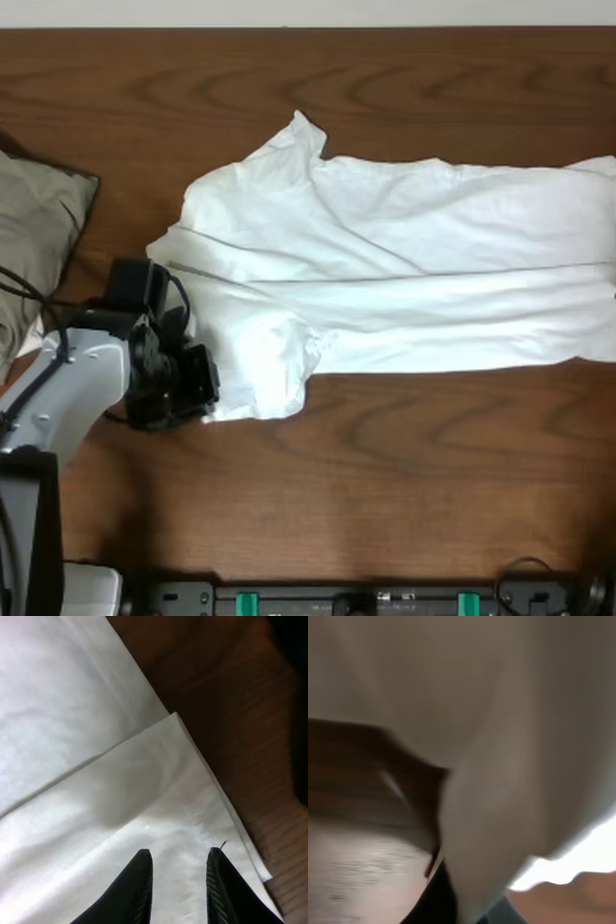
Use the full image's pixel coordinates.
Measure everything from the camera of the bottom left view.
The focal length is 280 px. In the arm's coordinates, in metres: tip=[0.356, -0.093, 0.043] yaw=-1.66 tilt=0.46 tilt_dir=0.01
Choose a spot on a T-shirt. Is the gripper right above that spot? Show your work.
T-shirt: at (37, 744)
Spot straight below the gripper: (184, 837)
Error right in the picture ≈ -0.081 m
Error up in the picture ≈ 0.050 m
Picture right, in the arm's axes = (cos(yaw), sin(yaw)) = (cos(-1.66), sin(-1.66)) = (-0.089, -0.996)
Picture up, in the arm's axes = (-sin(yaw), cos(yaw)) = (0.996, -0.089)
Move = error right × picture right + error up × picture up = -0.081 × (-0.089, -0.996) + 0.050 × (0.996, -0.089) = (0.057, 0.076) m
Target = tip + move = (0.356, -0.093) + (0.057, 0.076) = (0.413, -0.017) m
Distance to move = √(0.057² + 0.076²) = 0.095 m
Lined up (within 0.02 m)? 0.095 ≥ 0.02, so no
